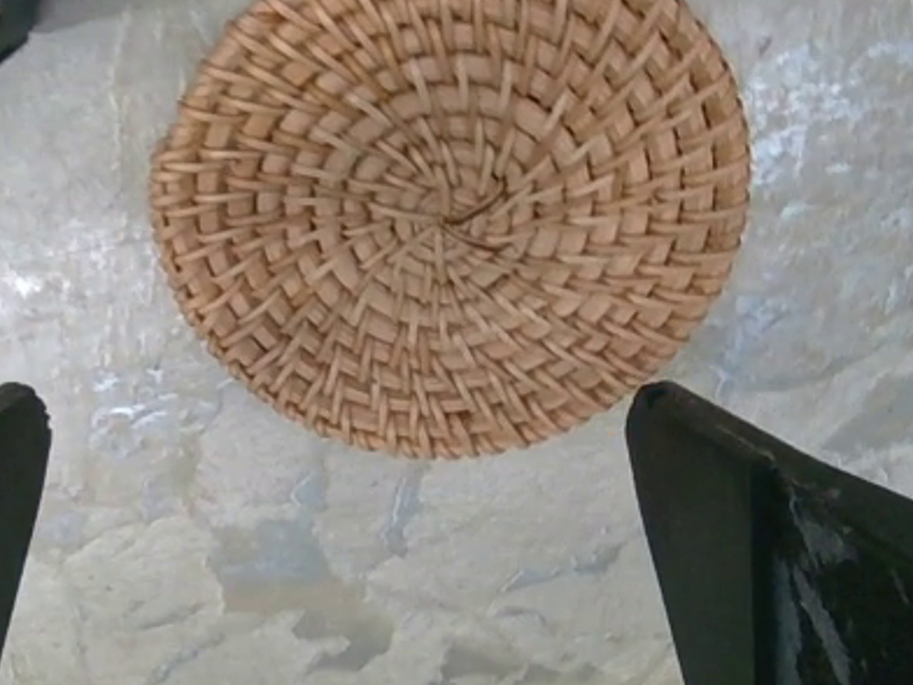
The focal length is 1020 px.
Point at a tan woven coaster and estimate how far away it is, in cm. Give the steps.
Location: (448, 175)
Opposite edges: (234, 23), (678, 346)
Span in pixels = sqrt((678 - 234)^2 + (346 - 23)^2) = 549 px
True span: about 9.5 cm
Depth = focal length * true span / span in pixels = 1020 * 9.5 / 549 = 17.7 cm
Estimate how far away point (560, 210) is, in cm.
16.9
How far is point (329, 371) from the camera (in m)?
0.184
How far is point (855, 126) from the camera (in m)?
0.167
